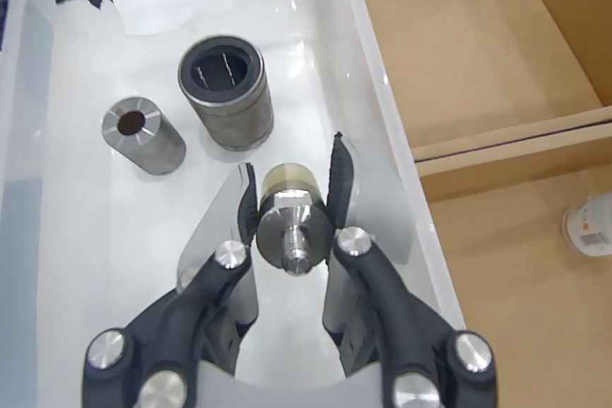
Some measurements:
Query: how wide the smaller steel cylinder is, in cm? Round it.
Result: 3 cm
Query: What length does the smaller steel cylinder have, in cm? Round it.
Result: 6 cm
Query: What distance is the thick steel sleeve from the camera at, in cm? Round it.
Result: 19 cm
